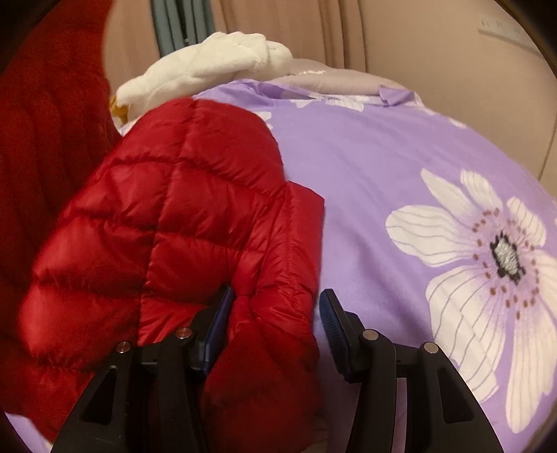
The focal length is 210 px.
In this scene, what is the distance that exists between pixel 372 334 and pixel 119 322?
10.6cm

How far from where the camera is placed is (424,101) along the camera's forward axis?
0.693 metres

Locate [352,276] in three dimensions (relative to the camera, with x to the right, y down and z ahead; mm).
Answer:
(43, 21, 117)

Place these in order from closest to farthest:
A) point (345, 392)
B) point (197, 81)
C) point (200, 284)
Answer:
1. point (345, 392)
2. point (200, 284)
3. point (197, 81)

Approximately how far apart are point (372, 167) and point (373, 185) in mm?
34

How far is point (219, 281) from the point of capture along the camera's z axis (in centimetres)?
10.5

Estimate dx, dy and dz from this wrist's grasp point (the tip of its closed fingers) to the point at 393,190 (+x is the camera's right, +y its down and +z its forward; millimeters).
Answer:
(97, -78, 32)

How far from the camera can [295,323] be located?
0.090 m

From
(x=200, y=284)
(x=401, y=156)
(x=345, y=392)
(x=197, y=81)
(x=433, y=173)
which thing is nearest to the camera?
(x=345, y=392)

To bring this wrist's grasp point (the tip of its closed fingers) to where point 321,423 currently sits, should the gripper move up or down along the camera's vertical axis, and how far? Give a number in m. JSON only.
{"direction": "down", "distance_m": 0.045}

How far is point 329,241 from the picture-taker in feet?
0.447

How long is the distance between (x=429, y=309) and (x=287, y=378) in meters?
0.083

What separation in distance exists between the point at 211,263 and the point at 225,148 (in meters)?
0.066

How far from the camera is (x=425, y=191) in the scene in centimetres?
15.5

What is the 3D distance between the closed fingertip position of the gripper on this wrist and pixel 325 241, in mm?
47

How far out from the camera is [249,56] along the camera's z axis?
1.281 feet

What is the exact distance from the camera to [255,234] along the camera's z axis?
0.386ft

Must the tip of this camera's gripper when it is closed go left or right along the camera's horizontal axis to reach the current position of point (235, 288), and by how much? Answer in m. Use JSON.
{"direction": "left", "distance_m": 0.023}

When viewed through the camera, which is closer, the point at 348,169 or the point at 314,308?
the point at 314,308

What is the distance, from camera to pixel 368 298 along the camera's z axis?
4.17 inches

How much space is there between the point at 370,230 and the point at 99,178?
0.171 metres

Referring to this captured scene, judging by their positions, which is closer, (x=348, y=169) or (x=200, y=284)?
(x=200, y=284)

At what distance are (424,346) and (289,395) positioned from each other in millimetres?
54

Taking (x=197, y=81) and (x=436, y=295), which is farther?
(x=197, y=81)

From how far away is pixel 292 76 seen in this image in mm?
433

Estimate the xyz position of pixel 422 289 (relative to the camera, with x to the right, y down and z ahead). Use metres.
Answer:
(0.082, 0.028, 0.100)

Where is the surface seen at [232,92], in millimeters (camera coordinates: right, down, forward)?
(-103, -341, 408)
